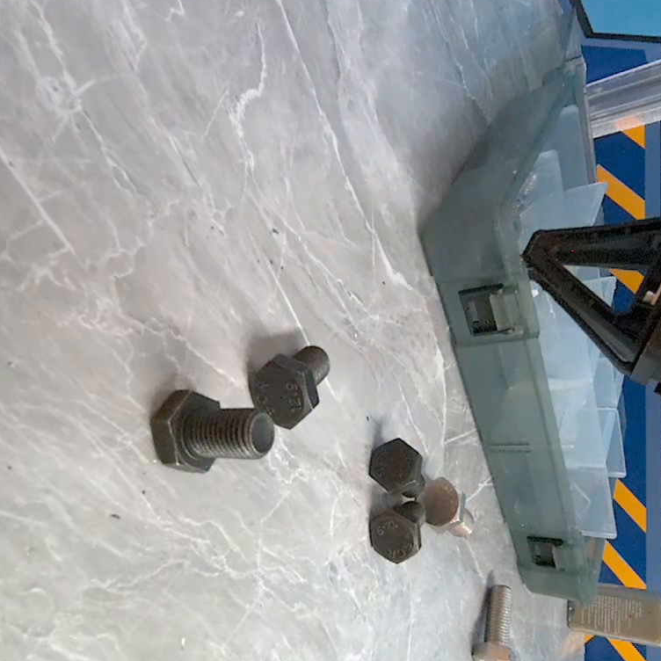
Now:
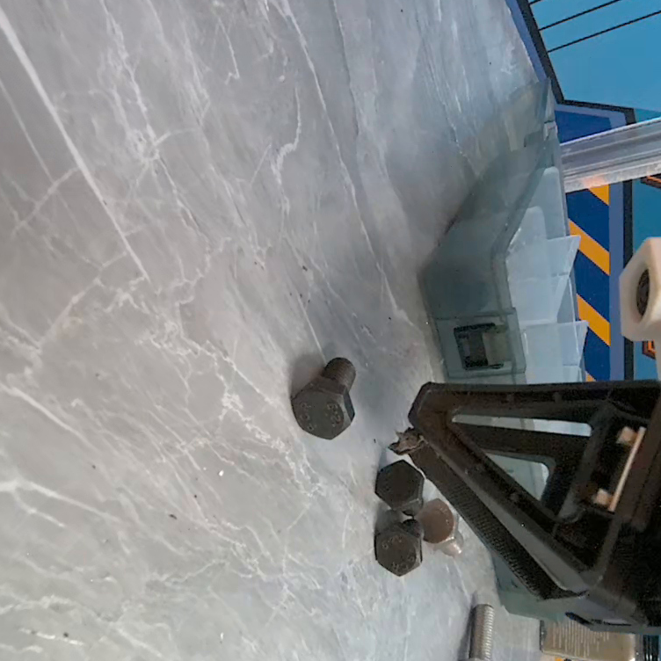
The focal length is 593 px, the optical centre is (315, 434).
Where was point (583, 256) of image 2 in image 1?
[611, 202]
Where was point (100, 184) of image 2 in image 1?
[3, 142]
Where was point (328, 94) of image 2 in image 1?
[300, 31]
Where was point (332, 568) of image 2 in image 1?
[318, 558]
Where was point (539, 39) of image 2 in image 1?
out of view
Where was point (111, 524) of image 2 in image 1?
[35, 530]
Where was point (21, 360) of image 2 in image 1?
out of view
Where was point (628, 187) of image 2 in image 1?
out of view
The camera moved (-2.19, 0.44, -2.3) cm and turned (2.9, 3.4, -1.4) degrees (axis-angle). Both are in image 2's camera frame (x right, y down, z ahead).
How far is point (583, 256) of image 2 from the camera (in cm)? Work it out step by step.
Same point in image 1: (611, 202)
Lens distortion: small, but non-square pixels can throw off triangulation
Estimated depth: about 74.7 cm
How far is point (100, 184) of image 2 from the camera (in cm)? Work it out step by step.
Same point in image 1: (3, 142)
Lens distortion: small, but non-square pixels can throw off triangulation
Estimated depth: about 16.2 cm
